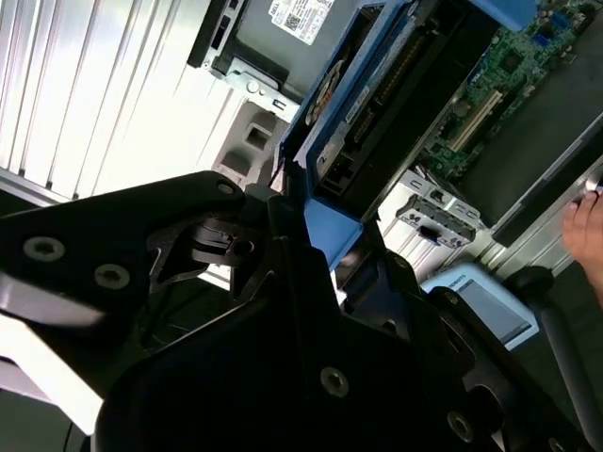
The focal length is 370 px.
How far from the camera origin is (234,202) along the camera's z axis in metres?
0.106

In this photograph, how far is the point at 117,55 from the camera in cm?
46.0

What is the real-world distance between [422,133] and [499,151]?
0.398 metres

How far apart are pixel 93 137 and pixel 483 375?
55.5cm

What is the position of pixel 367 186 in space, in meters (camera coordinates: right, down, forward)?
(0.023, -0.013, 0.127)

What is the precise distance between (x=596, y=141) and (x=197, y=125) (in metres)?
0.445

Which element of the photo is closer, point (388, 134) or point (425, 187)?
point (388, 134)

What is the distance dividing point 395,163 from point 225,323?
7.9 centimetres

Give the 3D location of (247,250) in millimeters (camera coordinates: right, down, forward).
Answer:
(-16, 8, 111)

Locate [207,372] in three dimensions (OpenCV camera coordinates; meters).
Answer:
(-0.016, 0.025, 0.063)

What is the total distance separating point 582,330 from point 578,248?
1348 mm

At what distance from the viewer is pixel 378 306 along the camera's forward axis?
11.1 cm

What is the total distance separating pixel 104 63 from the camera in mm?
465

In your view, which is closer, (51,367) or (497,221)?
(51,367)

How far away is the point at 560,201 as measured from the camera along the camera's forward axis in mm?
552

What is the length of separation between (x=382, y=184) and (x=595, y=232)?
55.7 cm

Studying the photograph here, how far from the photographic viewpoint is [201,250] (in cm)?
10.4

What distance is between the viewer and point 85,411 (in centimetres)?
6.0

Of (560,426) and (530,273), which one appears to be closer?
(560,426)

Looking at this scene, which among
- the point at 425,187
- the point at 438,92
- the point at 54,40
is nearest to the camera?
the point at 438,92

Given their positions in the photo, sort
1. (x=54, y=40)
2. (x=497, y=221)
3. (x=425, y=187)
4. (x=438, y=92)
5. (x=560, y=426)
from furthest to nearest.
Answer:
1. (x=54, y=40)
2. (x=497, y=221)
3. (x=425, y=187)
4. (x=438, y=92)
5. (x=560, y=426)

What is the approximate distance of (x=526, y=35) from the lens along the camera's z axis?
42.7 cm

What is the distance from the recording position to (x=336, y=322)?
79mm
